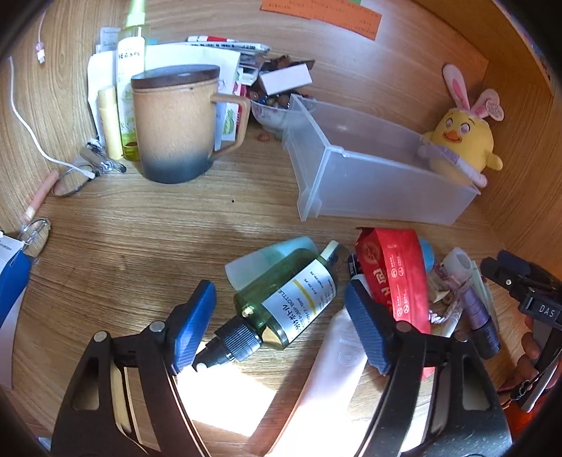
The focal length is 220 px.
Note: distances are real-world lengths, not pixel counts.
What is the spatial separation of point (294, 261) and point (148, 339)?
8.9 centimetres

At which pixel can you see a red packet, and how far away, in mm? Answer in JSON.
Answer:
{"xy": [393, 278], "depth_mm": 129}

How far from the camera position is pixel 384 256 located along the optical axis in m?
0.13

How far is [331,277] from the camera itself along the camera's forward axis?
0.402 feet

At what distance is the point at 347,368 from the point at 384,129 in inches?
13.39

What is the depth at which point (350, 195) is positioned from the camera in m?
0.21

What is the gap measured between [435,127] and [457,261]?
0.39 metres

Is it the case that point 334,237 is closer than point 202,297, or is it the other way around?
point 202,297

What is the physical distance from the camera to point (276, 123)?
30.7cm

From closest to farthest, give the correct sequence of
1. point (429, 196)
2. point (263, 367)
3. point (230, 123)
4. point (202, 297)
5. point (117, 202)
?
1. point (202, 297)
2. point (263, 367)
3. point (117, 202)
4. point (429, 196)
5. point (230, 123)

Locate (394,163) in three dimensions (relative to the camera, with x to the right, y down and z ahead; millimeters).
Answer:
(108, -60, 179)

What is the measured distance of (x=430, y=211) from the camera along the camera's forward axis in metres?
0.23

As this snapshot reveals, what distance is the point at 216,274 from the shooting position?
15.3 cm

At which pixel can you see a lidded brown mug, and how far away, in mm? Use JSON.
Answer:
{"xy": [176, 123], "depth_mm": 168}

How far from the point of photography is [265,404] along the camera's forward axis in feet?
0.32

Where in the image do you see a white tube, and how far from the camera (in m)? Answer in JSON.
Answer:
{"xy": [330, 380], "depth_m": 0.102}

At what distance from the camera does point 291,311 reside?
104 mm

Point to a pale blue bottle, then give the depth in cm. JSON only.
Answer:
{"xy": [267, 258], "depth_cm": 15.5}

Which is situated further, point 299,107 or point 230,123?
point 230,123

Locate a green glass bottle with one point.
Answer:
[292,299]

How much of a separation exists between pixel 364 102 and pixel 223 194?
350 millimetres

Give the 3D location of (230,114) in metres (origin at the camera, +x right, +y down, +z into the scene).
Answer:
(-0.075, -0.165, 0.281)
